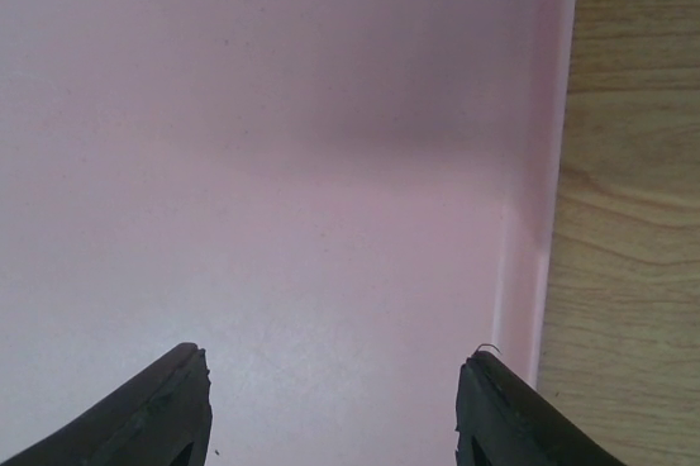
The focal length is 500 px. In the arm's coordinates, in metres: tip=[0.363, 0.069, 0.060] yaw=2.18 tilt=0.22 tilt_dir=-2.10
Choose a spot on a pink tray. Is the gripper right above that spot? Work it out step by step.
Pink tray: at (251, 128)
Where the gripper would land: (354, 279)
Offset right in the picture ≈ -0.028 m
Offset up in the picture ≈ 0.042 m
Picture right, in the arm's axes = (cos(yaw), sin(yaw)) = (cos(2.18), sin(2.18)) = (-0.572, 0.820)
Picture up, in the arm's axes = (-sin(yaw), cos(yaw)) = (-0.820, -0.572)
Move = offset right × picture right + offset up × picture up = -0.028 × (-0.572, 0.820) + 0.042 × (-0.820, -0.572) = (-0.018, -0.047) m
New position = tip + move = (0.363, 0.069) + (-0.018, -0.047) = (0.345, 0.022) m
Distance to move = √((-0.018)² + (-0.047)²) = 0.050 m
Lined up (within 0.02 m)? 0.050 ≥ 0.02, so no
